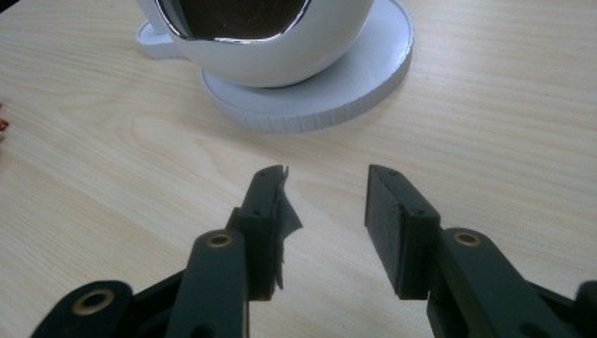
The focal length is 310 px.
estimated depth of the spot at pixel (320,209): 0.173 m
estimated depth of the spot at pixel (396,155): 0.183 m
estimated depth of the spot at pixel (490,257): 0.064 m
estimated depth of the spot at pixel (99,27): 0.352 m
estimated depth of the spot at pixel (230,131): 0.220 m
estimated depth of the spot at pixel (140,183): 0.210 m
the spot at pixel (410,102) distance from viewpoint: 0.203 m
